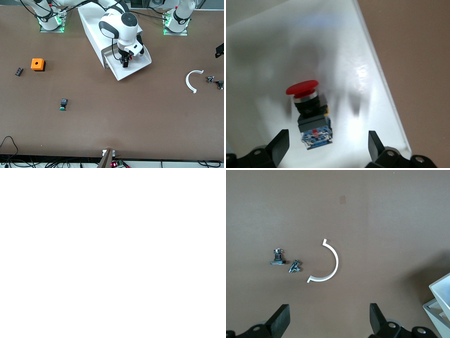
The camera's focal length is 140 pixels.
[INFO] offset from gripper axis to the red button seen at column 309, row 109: Left by 2.5 cm / up by 3.0 cm
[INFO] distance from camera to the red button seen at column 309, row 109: 16.3 cm
